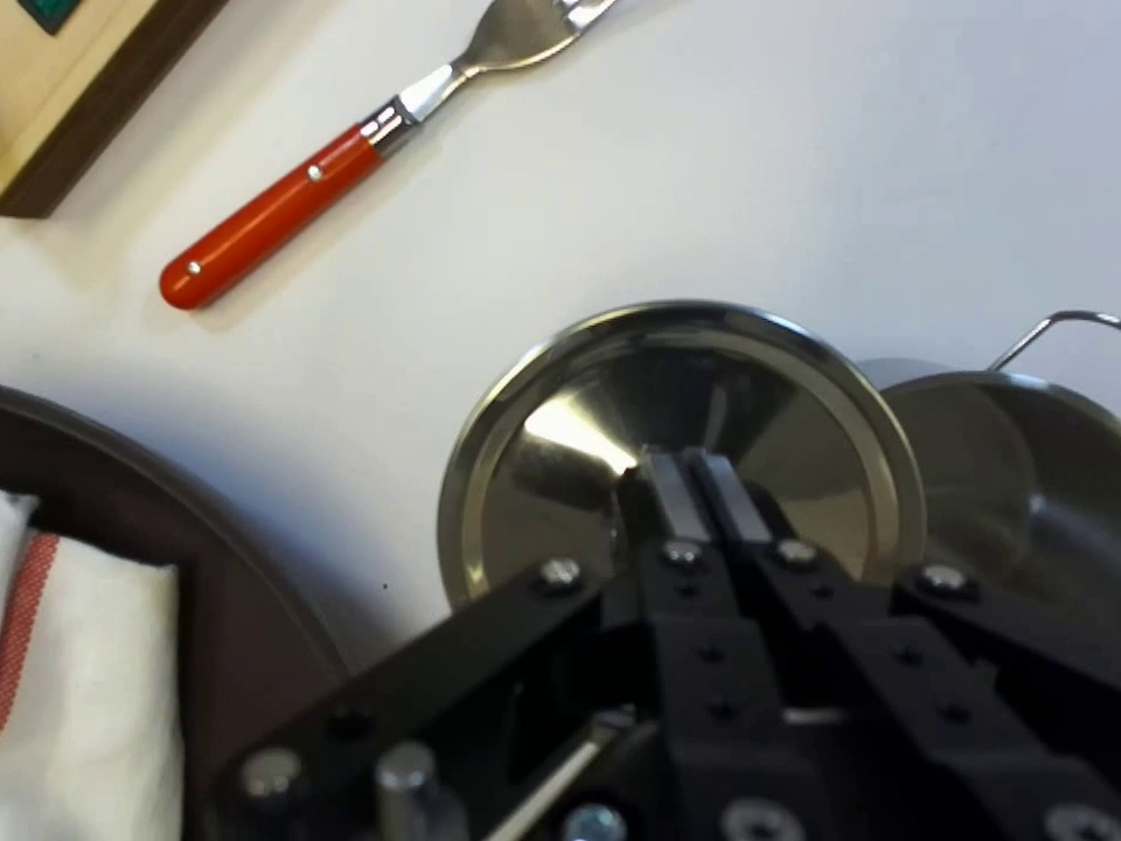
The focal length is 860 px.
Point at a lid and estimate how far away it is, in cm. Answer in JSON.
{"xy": [673, 375], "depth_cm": 17.8}
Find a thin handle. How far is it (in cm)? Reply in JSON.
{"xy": [263, 226], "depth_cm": 27.2}
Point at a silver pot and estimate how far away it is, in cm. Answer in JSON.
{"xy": [1010, 436], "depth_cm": 21.4}
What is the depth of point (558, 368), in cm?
17.9
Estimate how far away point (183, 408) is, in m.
0.300
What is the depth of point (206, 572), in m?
0.303
